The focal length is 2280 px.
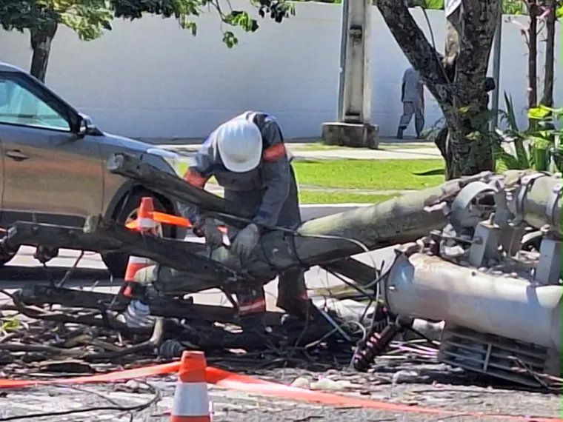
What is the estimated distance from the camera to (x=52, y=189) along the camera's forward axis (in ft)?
64.6

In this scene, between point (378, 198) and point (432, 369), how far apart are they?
16.1m

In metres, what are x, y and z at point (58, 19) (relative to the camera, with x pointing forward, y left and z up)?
(40.39, 3.94, 3.39)

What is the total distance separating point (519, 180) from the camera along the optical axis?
1200 centimetres

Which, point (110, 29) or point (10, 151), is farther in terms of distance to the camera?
point (110, 29)

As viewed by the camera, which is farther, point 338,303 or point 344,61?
point 344,61

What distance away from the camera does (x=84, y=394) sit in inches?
436

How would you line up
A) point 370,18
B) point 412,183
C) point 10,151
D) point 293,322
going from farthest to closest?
1. point 370,18
2. point 412,183
3. point 10,151
4. point 293,322

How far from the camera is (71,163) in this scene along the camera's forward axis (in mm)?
19693

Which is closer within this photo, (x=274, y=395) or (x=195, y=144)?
(x=274, y=395)

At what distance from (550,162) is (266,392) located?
586 centimetres

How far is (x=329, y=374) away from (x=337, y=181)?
67.6 ft

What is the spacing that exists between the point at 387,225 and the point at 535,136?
363cm

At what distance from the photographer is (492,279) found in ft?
38.4

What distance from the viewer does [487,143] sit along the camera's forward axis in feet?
59.3

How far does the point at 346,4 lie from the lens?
45.6m

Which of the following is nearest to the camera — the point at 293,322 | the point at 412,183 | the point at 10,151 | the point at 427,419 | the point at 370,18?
the point at 427,419

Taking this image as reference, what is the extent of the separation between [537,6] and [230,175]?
22882mm

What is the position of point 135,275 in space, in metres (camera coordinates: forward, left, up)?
(14.61, 0.94, -0.41)

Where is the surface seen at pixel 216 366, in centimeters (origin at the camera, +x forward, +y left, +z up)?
(1284, 36, -87)

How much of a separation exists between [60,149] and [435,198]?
730 cm

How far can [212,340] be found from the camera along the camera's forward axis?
13293mm

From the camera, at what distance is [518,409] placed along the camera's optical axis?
1080 cm
